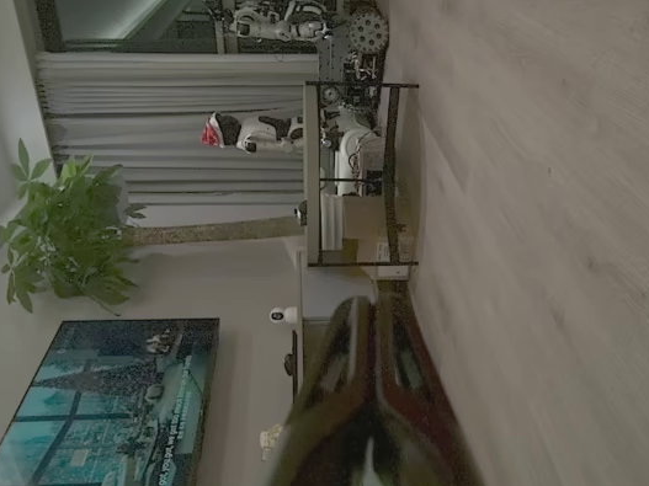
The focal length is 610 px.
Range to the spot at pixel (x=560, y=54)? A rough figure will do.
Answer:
110 cm
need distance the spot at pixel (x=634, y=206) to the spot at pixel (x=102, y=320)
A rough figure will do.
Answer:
268 cm
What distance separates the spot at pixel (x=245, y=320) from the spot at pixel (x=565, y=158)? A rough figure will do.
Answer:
208 cm
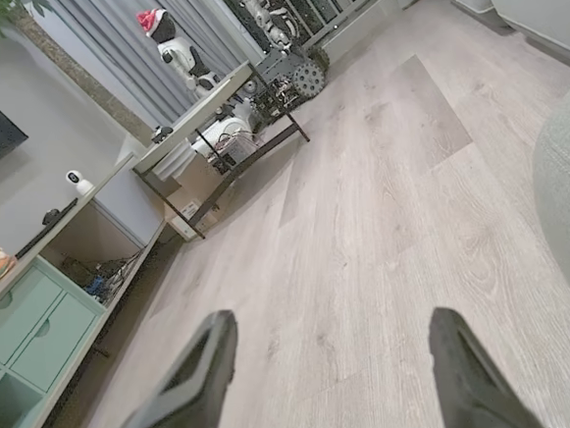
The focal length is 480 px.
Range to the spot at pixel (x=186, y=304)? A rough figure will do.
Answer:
189 cm
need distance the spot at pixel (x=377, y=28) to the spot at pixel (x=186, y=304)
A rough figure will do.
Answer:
242 cm
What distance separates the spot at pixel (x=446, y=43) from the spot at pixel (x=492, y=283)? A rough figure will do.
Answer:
153 cm
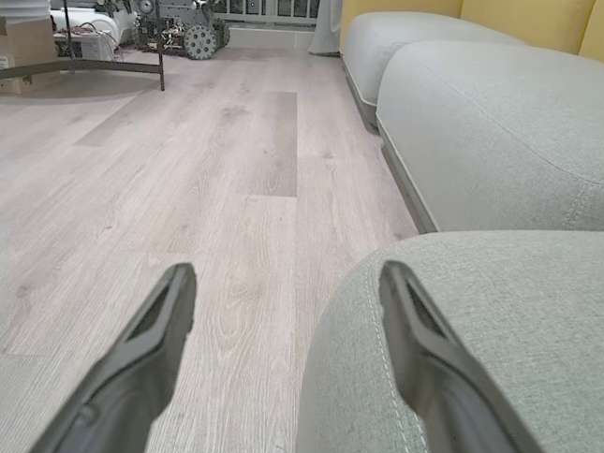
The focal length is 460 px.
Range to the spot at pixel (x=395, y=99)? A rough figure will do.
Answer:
130 cm
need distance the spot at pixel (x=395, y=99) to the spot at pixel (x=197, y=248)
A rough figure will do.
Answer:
71 cm
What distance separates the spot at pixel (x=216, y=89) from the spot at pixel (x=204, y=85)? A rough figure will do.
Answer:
7 cm
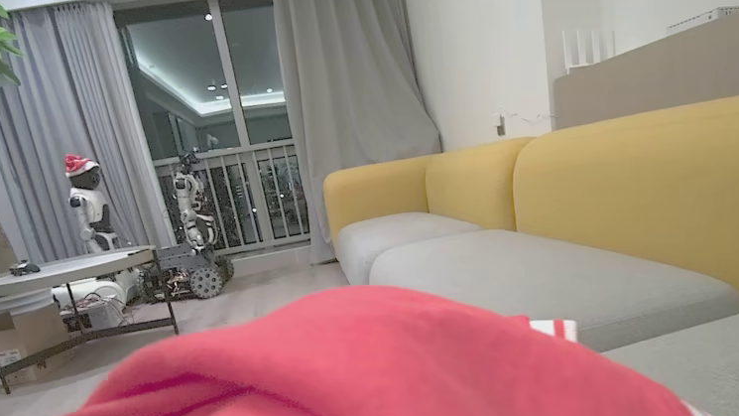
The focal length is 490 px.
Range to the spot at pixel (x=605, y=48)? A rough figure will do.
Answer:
212 cm
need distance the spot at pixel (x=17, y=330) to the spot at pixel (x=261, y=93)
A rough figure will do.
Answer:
253 cm
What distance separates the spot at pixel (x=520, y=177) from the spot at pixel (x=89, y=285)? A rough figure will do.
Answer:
256 cm
